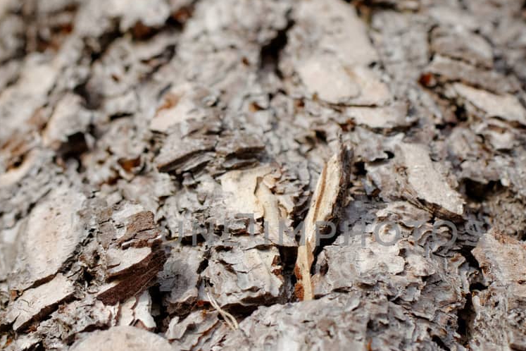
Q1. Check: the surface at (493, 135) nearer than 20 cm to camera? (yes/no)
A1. No

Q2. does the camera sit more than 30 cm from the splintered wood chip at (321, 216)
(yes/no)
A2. No

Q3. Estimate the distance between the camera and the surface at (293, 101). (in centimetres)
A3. 26.5

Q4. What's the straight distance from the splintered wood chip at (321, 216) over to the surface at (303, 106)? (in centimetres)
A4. 4.1

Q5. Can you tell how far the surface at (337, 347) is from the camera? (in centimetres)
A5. 21.0

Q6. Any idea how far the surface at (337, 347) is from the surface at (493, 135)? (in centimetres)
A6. 8.4

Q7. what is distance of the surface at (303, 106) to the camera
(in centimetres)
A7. 26.3

